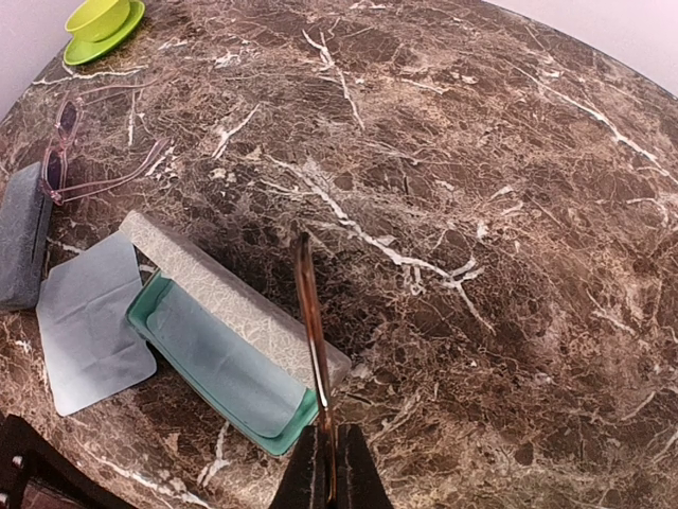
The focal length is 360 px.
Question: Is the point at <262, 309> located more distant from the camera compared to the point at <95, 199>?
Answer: no

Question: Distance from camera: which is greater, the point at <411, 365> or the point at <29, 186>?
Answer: The point at <29, 186>.

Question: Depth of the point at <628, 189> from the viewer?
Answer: 25.7cm.

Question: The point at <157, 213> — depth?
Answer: 29.7cm.

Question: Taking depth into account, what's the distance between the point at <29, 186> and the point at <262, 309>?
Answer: My estimate is 32.4cm.

